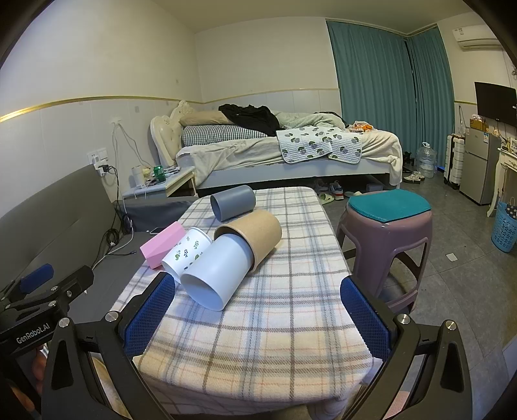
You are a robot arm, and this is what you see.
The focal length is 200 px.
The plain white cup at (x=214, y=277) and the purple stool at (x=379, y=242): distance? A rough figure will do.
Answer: 46 cm
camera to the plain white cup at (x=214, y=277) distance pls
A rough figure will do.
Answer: 23 cm
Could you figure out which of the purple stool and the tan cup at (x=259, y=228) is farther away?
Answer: the purple stool
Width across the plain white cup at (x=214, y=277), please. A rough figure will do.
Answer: 6 cm
